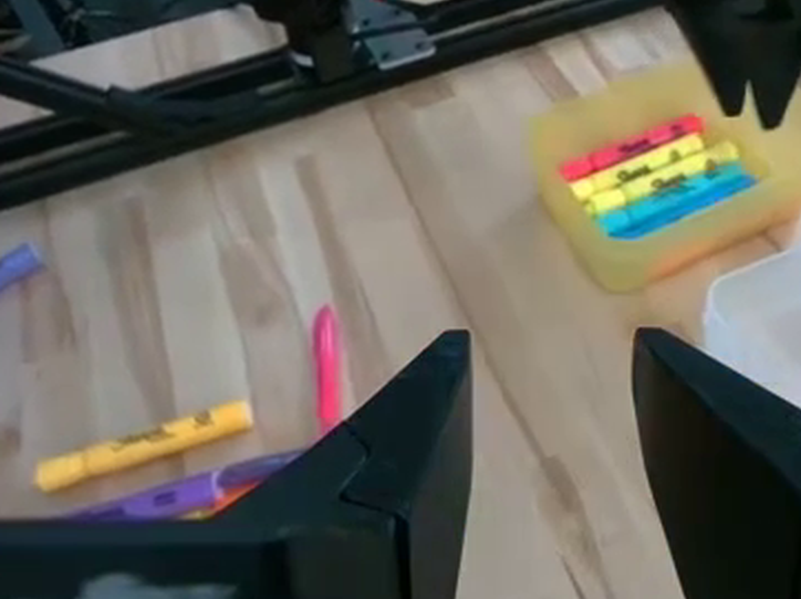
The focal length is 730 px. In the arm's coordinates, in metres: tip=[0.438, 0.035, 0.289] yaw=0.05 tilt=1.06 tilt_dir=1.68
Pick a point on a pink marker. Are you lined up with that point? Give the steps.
Pink marker: pixel (328, 330)
Spot straight below the gripper: below the image
Gap right in the image ≈ -0.147 m
Gap up in the image ≈ 0.196 m
Image right, in the arm's axes = (cos(yaw), sin(yaw)) = (cos(0.05), sin(0.05)) = (0.999, 0.050)
Image up, in the arm's axes = (-sin(yaw), cos(yaw)) = (-0.050, 0.999)
Move = gap right * image right + gap up * image up = -0.147 * (0.999, 0.050) + 0.196 * (-0.050, 0.999) = (-0.157, 0.188) m
Target = tip + move = (0.438, 0.035) + (-0.157, 0.188) = (0.281, 0.223) m
Length of the move = sqrt((-0.157)^2 + 0.188^2) = 0.245 m
Lined up (within 0.02 m)? 0.245 >= 0.02, so no
